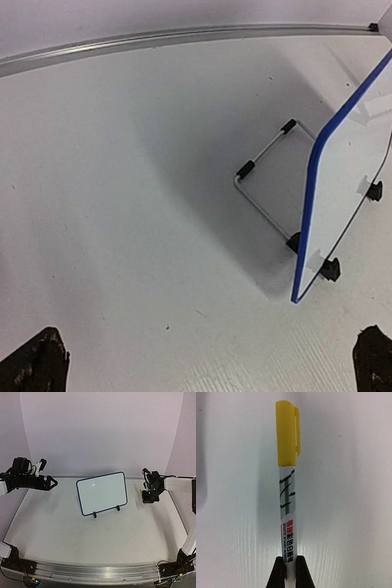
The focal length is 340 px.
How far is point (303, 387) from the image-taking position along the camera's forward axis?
1.052 feet

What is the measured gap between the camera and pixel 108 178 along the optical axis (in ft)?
1.233

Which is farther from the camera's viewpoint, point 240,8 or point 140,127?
point 240,8

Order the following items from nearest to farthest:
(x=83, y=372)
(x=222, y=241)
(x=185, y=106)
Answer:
(x=83, y=372)
(x=222, y=241)
(x=185, y=106)

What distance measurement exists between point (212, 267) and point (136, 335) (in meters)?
0.110

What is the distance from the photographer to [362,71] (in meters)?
0.601

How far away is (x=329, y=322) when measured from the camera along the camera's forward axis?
0.360 metres

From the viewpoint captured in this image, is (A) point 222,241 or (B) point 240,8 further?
(B) point 240,8

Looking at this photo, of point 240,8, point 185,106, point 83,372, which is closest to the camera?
point 83,372

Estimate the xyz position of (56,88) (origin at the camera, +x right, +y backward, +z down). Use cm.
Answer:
(-18.9, -41.3, -14.0)

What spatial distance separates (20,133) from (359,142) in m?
0.376

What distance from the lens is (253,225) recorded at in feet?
1.288

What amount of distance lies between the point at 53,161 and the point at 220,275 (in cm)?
22.8

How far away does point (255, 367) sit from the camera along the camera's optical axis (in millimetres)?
322

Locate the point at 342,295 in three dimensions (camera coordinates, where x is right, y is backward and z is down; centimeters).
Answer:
(17.9, -37.9, 12.4)

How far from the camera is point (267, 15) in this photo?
1.944ft

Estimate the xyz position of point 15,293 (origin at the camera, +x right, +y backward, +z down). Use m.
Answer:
(-0.181, -0.300, 0.099)

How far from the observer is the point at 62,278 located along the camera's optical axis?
31.8 centimetres

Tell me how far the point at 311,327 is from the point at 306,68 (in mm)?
433

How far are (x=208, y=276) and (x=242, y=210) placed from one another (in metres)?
0.092

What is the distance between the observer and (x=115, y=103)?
1.386ft

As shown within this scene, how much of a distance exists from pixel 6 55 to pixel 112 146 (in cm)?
24.7

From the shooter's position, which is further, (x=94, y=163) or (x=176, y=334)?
(x=94, y=163)
